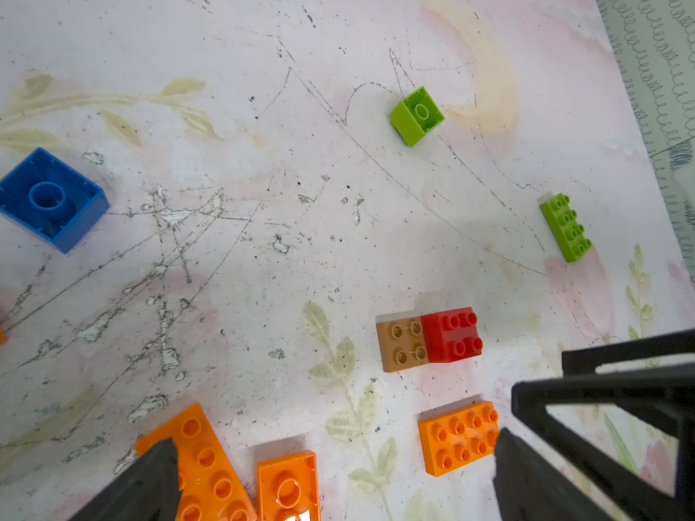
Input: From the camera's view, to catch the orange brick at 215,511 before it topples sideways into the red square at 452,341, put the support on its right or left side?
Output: right
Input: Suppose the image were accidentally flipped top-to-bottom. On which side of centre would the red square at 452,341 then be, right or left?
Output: right
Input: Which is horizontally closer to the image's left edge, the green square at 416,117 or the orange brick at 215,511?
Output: the orange brick
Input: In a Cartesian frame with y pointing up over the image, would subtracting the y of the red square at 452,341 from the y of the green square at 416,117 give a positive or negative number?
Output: positive
